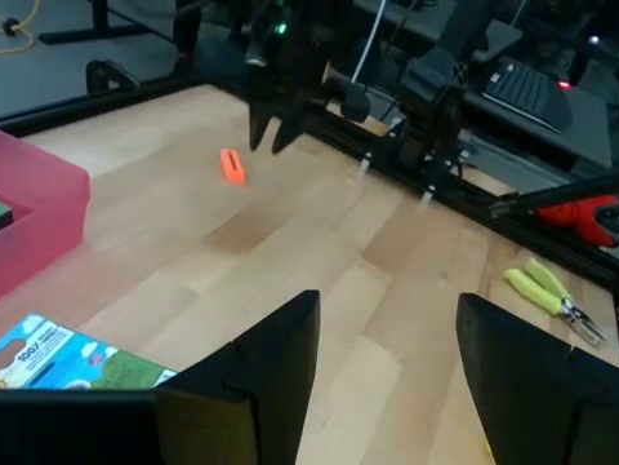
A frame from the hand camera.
the pink tray at (7, 168) left-right relation to gripper - left
the pink tray at (7, 168) along-axis distance ahead of gripper - 27 centimeters
